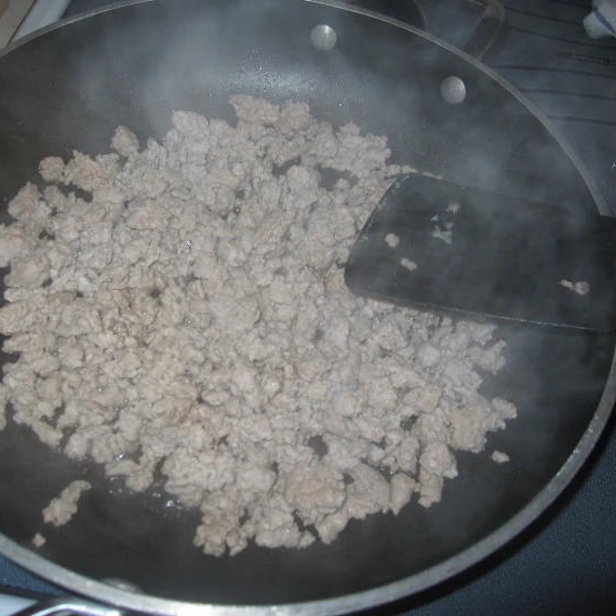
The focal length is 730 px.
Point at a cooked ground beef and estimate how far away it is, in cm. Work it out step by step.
Position in the image: (229, 331)
Endpoints: (11, 211), (483, 447)
Apparent size = sqrt((483 - 11)**2 + (447 - 211)**2) = 528 px
Actual size ~ 21.0 cm
Distance = focal length * actual size / apparent size = 730 * 21.0 / 528 = 29.0 cm
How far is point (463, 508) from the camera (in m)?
0.264
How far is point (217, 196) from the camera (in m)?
0.320
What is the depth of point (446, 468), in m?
0.271
